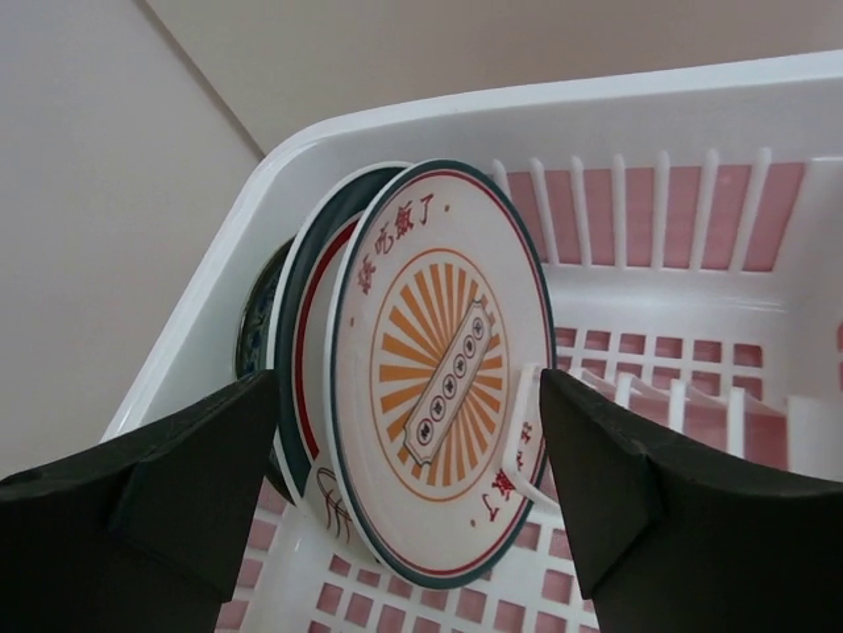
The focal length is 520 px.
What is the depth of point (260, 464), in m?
0.139
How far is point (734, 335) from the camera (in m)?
0.286
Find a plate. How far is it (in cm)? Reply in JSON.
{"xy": [440, 326], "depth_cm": 22.6}
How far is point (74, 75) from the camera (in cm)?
33.1
